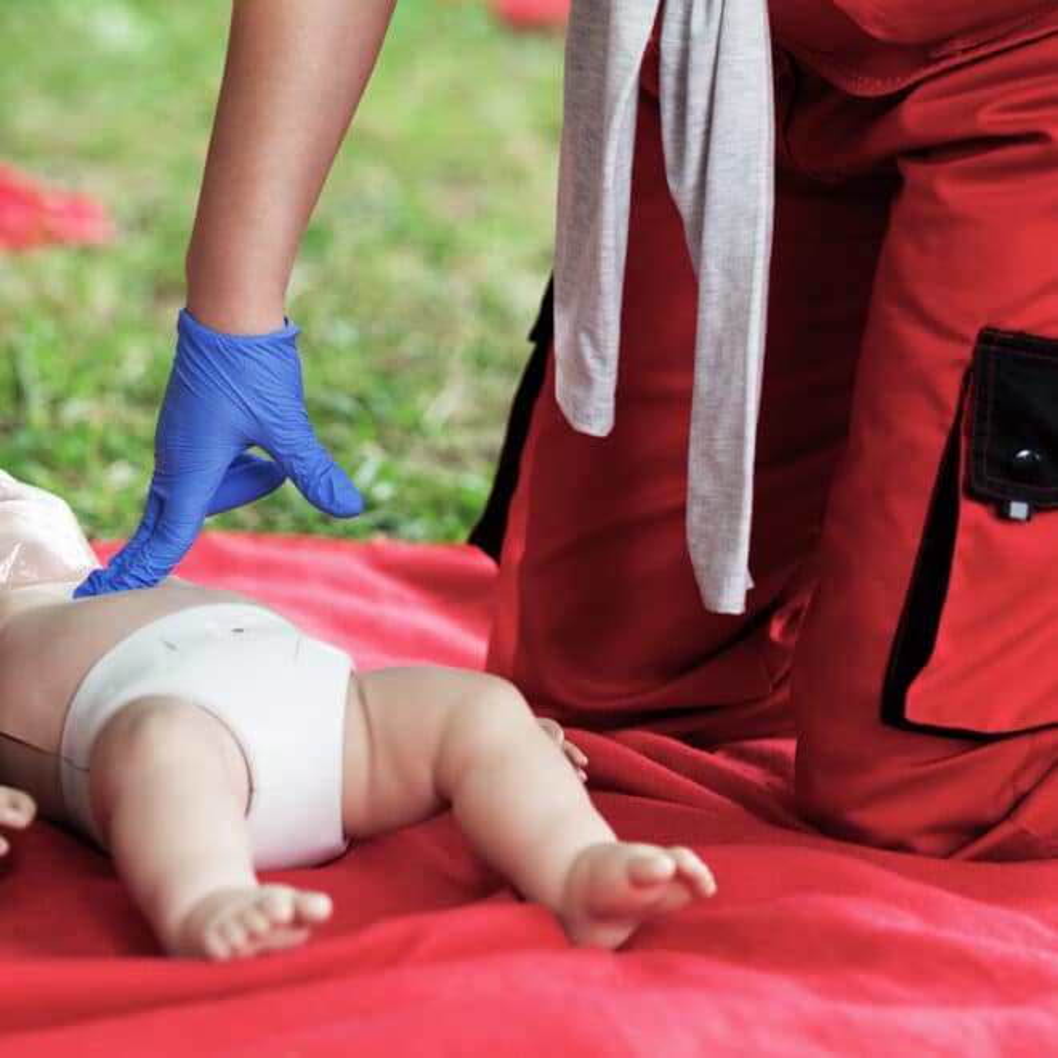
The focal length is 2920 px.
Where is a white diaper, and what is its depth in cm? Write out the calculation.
Location: (250, 702)
Opposite edges: (106, 654), (340, 773)
Apparent span = sqrt((340 - 106)**2 + (773 - 654)**2) = 263 px
Physical span ~ 13.6 cm
Distance = focal length * physical span / apparent span = 2920 * 13.6 / 263 = 151.0 cm
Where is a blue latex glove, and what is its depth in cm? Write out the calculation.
Location: (218, 443)
Opposite edges: (125, 590), (295, 327)
Apparent span = sqrt((295 - 125)**2 + (590 - 327)**2) = 313 px
Physical span ~ 17.5 cm
Distance = focal length * physical span / apparent span = 2920 * 17.5 / 313 = 163.3 cm
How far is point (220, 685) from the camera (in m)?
1.495
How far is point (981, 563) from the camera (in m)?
1.616
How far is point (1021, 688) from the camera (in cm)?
163.0
